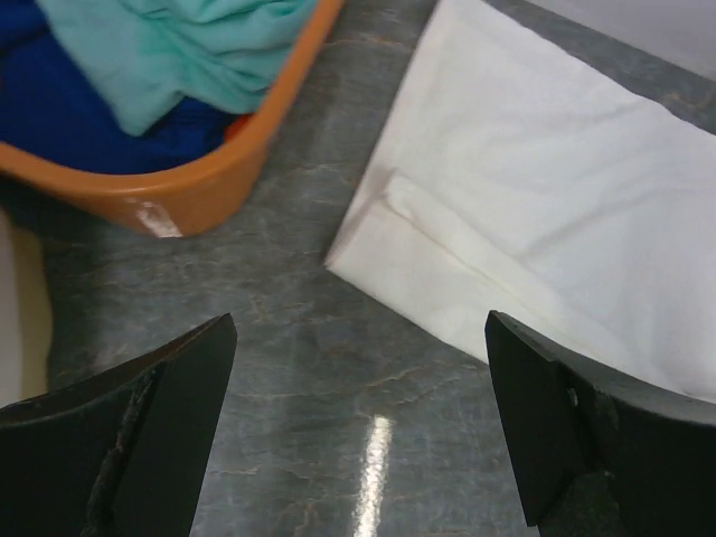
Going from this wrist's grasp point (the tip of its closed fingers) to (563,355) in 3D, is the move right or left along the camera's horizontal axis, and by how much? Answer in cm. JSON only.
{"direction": "right", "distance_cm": 4.9}

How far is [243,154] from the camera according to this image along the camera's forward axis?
7.61 inches

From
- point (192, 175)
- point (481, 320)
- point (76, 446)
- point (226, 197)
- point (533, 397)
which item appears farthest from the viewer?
point (481, 320)

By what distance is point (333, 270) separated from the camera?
368 millimetres

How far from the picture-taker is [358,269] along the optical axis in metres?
0.374

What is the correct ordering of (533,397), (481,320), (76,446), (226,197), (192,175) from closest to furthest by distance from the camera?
(76,446) < (533,397) < (192,175) < (226,197) < (481,320)

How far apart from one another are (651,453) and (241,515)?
32.7 centimetres

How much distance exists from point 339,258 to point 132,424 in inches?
11.48

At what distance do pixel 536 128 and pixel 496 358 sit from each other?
380mm

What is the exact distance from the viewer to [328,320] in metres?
0.361

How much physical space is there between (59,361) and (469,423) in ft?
1.053

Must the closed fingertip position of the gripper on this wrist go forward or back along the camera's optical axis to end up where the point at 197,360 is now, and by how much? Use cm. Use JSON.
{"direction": "back", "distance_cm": 3.4}

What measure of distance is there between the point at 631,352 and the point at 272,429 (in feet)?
1.145

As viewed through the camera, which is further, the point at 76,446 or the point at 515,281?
the point at 515,281

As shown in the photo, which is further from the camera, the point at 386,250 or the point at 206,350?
the point at 386,250

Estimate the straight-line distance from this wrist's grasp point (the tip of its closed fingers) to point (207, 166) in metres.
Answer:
0.100

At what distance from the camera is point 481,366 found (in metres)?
0.389

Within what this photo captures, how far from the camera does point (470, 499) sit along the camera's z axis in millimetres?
367

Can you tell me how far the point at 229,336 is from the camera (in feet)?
0.474

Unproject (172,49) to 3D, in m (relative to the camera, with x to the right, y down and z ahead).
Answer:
(-0.126, -0.146, 0.286)

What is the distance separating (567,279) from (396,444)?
0.228 m

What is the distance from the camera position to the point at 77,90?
28.6 cm

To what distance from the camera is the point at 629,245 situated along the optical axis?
452 millimetres

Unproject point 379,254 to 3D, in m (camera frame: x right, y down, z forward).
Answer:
(0.013, -0.014, 0.381)

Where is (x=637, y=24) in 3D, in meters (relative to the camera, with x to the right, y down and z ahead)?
(0.312, -0.282, 0.495)

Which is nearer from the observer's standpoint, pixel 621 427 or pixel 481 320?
pixel 621 427

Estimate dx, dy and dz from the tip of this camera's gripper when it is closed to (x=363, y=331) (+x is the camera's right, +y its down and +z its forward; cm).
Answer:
(0.1, 3.2, 21.7)
